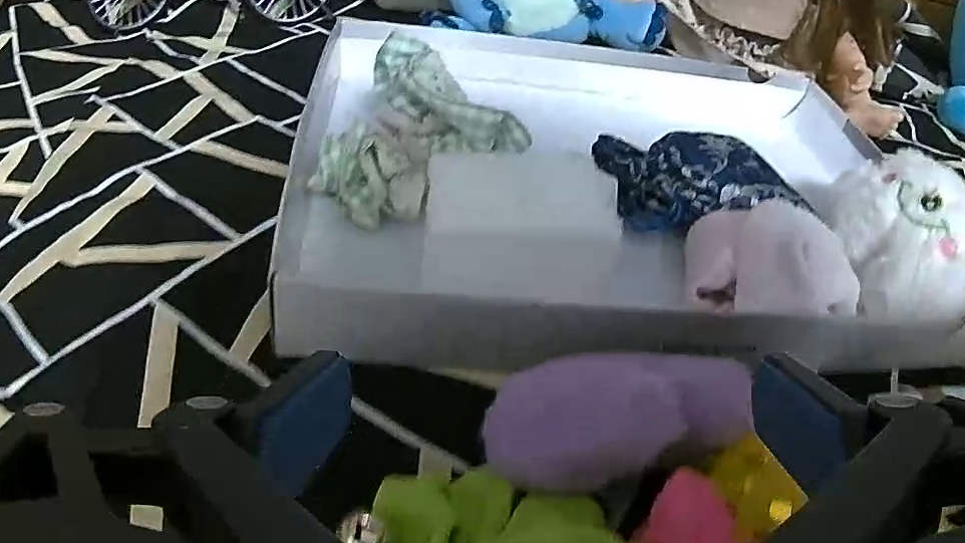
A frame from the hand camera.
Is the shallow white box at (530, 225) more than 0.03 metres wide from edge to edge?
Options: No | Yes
Yes

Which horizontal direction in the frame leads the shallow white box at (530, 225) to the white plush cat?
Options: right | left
right

